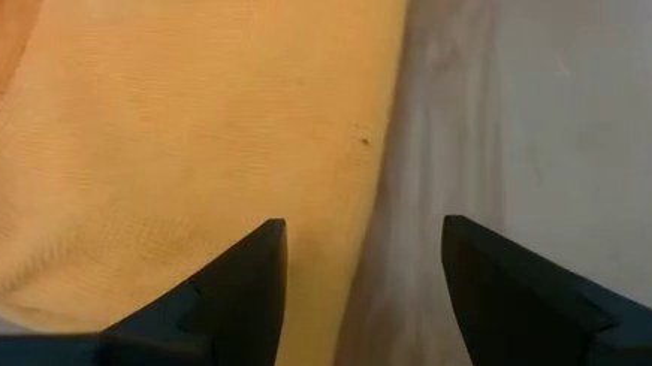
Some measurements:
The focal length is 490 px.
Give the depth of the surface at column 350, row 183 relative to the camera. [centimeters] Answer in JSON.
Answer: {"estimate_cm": 13.4}
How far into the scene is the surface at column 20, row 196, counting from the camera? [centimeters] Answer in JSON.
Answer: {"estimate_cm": 15.2}
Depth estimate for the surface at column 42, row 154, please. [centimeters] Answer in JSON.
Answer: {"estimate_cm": 15.5}
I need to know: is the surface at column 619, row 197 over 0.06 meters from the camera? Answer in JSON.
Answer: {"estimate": true}
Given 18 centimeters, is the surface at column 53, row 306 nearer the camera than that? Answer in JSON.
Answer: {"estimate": true}
